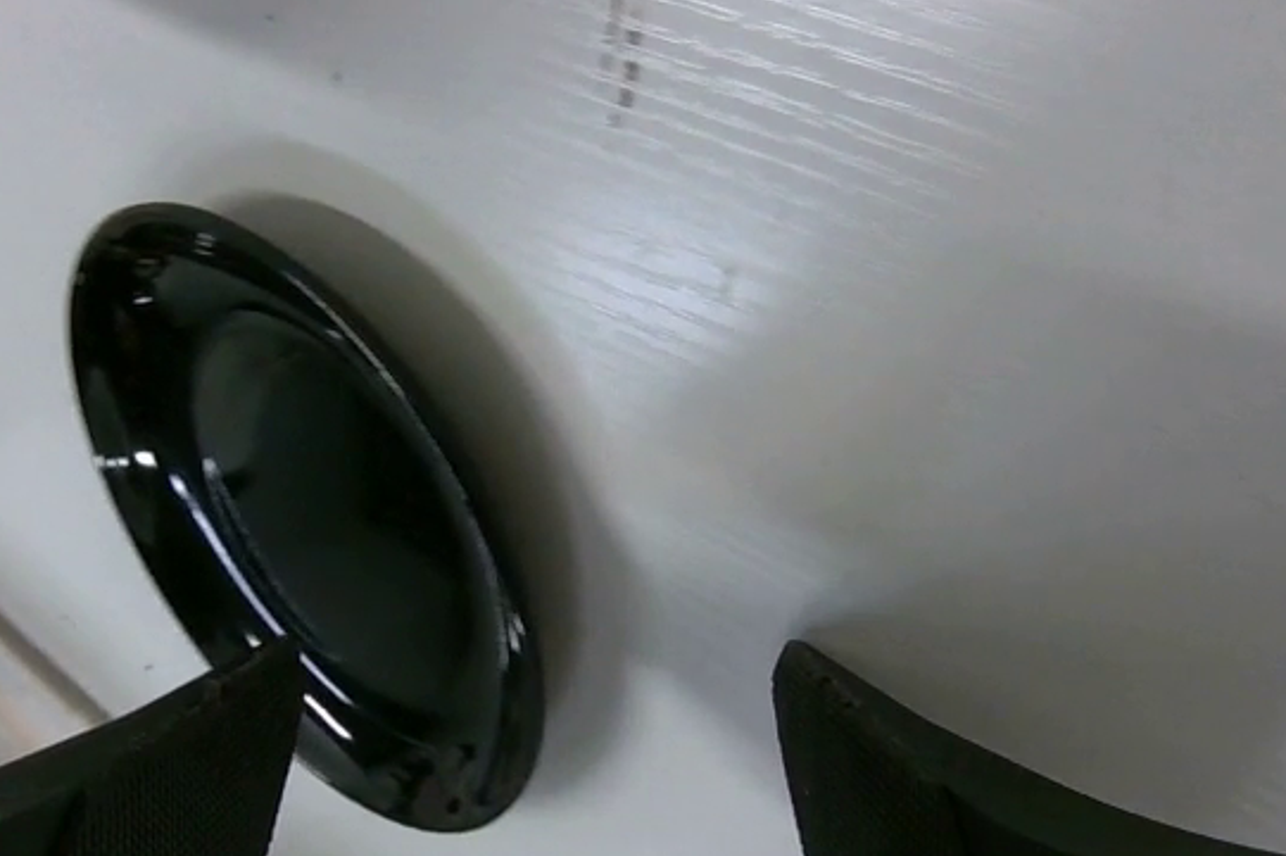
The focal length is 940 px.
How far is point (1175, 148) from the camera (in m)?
0.087
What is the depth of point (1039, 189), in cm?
9.5
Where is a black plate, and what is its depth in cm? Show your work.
Location: (293, 493)
Edge pixels: (131, 208), (482, 824)
Apparent size = sqrt((482 - 131)^2 + (824 - 208)^2) = 709 px
Real size ≈ 14.3 cm
Distance = focal length * real size / apparent size = 940 * 14.3 / 709 = 19.0 cm
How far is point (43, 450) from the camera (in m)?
0.312
